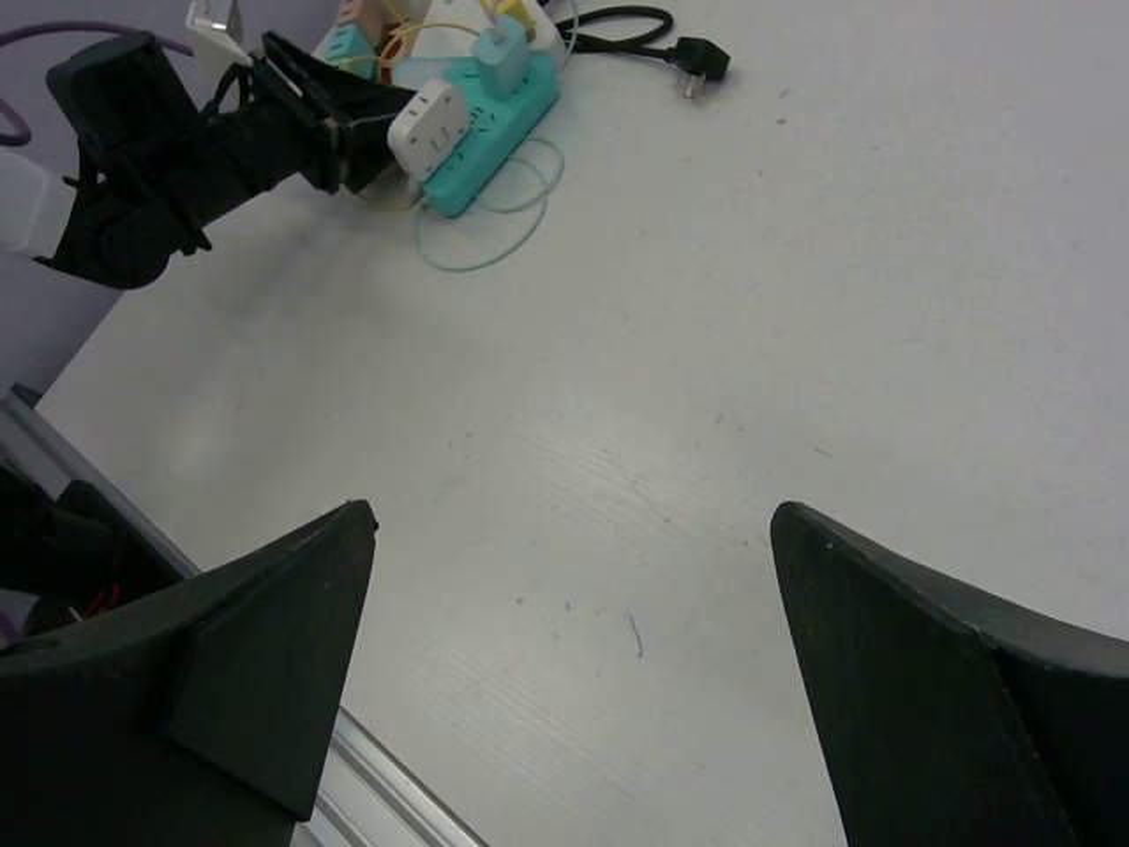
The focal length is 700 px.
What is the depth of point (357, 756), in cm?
40.9
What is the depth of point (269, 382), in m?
0.574
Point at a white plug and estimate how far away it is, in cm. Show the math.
Position in the image: (426, 133)
Opposite edges: (399, 162), (460, 94)
Size in the image = √((460 − 399)² + (162 − 94)²) = 91 px
Real size ≈ 7.1 cm
Depth = focal length × real size / size in the image = 700 × 7.1 / 91 = 54.6 cm
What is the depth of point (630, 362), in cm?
45.2
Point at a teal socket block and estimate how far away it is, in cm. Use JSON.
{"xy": [503, 57], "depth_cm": 53.2}
